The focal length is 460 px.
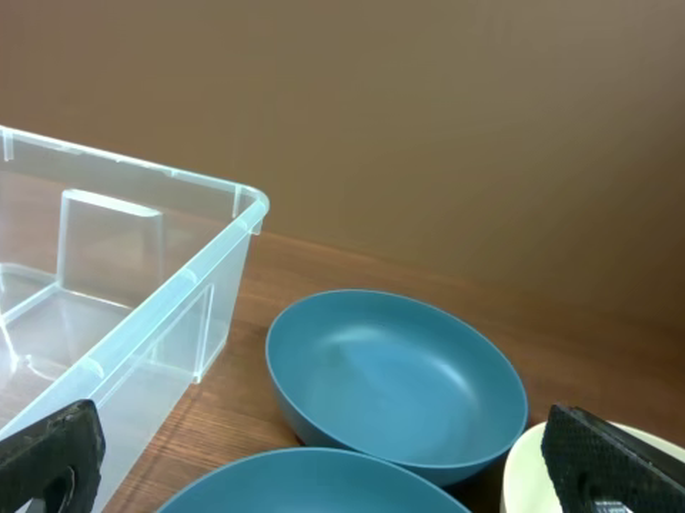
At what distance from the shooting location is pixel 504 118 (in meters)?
0.542

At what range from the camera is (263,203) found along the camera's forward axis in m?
0.353

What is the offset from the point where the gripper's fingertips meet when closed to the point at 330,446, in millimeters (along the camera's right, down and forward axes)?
(-6, 86, 197)

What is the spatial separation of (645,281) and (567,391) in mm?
260

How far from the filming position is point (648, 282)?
607mm

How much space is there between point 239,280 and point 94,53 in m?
0.409

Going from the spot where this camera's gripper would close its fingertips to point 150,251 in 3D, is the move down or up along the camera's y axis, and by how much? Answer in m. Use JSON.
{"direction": "up", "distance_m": 0.039}

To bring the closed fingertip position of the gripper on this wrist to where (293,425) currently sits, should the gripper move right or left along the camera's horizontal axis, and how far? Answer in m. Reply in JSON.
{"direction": "left", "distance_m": 0.032}

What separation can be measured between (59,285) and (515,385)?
40.6 centimetres

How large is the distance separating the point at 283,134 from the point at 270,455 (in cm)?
42.4

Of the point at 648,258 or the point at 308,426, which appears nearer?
the point at 308,426

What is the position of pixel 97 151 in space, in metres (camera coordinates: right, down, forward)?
(-0.209, -0.090, 0.389)

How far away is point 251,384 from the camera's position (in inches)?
14.40

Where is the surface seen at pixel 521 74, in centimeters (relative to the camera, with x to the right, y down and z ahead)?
(20.1, -20.5, 52.0)

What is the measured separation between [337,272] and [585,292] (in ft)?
1.109

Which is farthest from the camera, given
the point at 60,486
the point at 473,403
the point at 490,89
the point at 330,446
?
the point at 490,89

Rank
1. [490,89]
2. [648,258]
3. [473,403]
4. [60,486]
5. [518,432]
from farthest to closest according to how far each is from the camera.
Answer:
[648,258] → [490,89] → [473,403] → [518,432] → [60,486]

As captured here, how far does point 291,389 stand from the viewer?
0.366m

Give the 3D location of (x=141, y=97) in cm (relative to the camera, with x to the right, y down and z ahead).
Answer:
(-25.7, -20.4, 58.6)

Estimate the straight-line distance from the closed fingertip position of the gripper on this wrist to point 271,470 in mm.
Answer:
185

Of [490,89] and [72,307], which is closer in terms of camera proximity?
[72,307]

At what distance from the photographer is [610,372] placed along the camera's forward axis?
0.492 meters

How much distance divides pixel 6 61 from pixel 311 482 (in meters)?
0.655

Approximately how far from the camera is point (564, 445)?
91mm

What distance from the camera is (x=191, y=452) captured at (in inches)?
11.71

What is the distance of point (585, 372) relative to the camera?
482 mm
